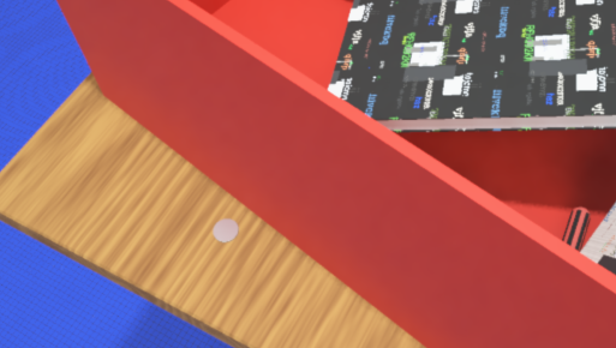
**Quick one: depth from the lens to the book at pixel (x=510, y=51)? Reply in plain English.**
I'd estimate 50.7 centimetres.

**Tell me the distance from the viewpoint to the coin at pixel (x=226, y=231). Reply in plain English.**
Its depth is about 57.4 centimetres.

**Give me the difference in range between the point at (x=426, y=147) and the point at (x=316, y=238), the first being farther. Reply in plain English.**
Estimated 8.5 centimetres.

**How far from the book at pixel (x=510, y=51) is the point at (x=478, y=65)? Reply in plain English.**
Just about 2.6 centimetres.

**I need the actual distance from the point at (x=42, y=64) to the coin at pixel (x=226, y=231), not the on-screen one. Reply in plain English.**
121.0 centimetres or so.

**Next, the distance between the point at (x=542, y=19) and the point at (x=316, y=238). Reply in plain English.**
It's about 23.0 centimetres.

